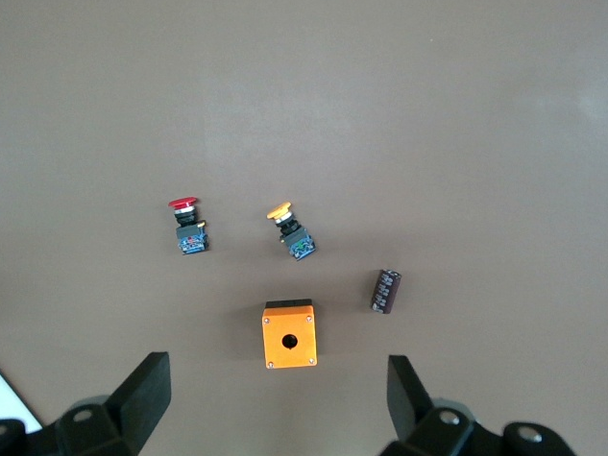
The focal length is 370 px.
If you stretched a string from point (x=243, y=418) straight to point (x=595, y=289), how long would it be (mm)? Tell me briefly.
~600 millimeters
i need the depth for point (x=82, y=147)
In mm, please. Tell me briefly.
I'd estimate 534 millimeters.
Which has more distance from the camera: point (x=243, y=418) or point (x=49, y=81)? Tell me briefly.
Point (x=243, y=418) lies farther out.
If I'm looking through this camera, how far away is point (x=449, y=170) (mm)? Tell me briefly.
Looks like 548 millimeters.
Quick check: how far is point (x=449, y=170) from point (x=87, y=232) (mm)? Tell me briefly.
Somewhere around 547 millimeters.
distance from camera to point (x=407, y=118) (mm)? Tell me briefly.
I'd say 536 millimeters.
Given 1200 millimeters, is point (x=595, y=289) nearer the camera than that? Reply YES or NO.
YES
How much distance separates the camera from point (x=87, y=232) (mm)? Tell me briefly.
The depth is 553 millimeters.
